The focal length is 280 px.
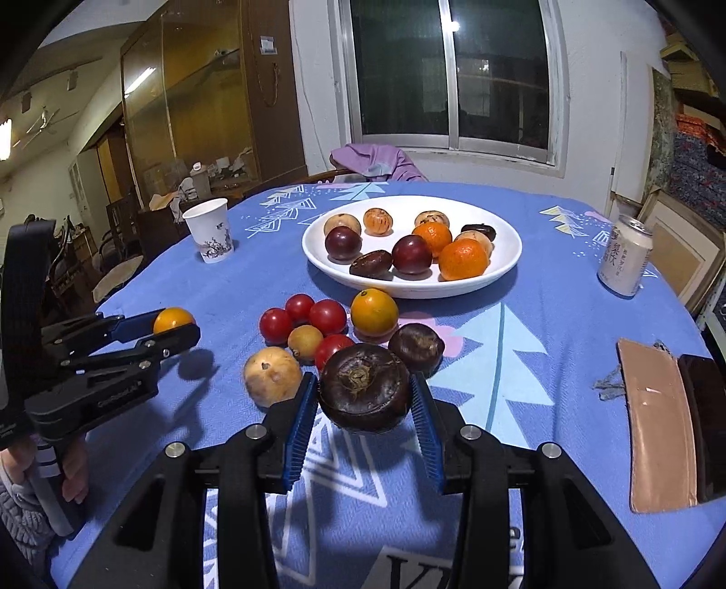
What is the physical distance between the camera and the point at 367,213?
352mm

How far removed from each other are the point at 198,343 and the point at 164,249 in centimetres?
160.2

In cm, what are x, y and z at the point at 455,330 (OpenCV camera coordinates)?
(7.5, 1.8, 22.5)

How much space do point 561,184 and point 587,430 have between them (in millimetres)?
1392

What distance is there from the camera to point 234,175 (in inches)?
52.79

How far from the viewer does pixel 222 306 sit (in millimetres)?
281

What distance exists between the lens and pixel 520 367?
187 mm

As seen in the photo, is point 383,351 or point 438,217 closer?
point 383,351

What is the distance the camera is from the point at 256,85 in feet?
2.801

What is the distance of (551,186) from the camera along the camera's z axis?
105.2 centimetres

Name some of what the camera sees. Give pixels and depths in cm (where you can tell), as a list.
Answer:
- paper cup [209,229]: 33.8 cm
- white oval plate [507,267]: 22.9 cm
- dark brown round fruit [364,388]: 11.1 cm
- drink can [625,254]
- dark phone [705,427]
- tan pomegranate [272,376]: 16.7 cm

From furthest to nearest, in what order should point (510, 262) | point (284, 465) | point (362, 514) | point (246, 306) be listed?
point (246, 306), point (510, 262), point (362, 514), point (284, 465)

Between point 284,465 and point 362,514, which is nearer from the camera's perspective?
point 284,465

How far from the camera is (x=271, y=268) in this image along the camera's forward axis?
333 mm

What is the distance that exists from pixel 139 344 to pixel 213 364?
8.8cm

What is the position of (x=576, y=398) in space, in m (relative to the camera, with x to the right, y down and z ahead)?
(0.155, 0.065, 0.155)

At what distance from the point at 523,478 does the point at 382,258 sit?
21.9 cm

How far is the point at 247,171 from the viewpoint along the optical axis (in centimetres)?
118.5
